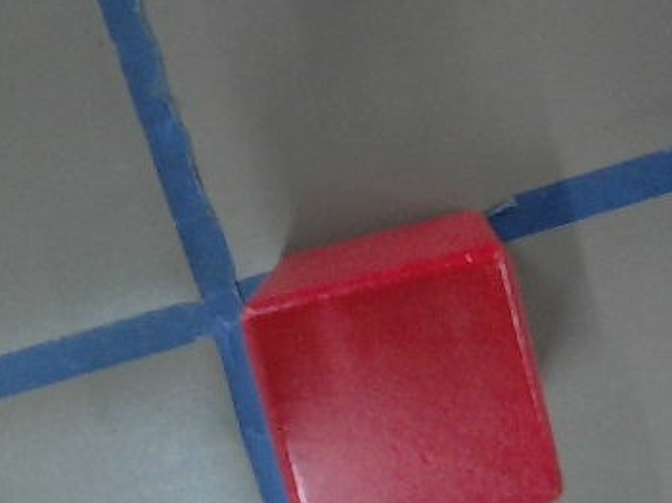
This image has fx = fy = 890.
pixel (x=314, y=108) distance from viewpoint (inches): 7.8
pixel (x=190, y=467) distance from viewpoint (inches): 8.5
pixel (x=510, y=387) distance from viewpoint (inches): 6.2
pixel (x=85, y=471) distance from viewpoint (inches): 8.6
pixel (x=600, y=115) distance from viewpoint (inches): 7.6
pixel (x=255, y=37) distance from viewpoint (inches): 7.8
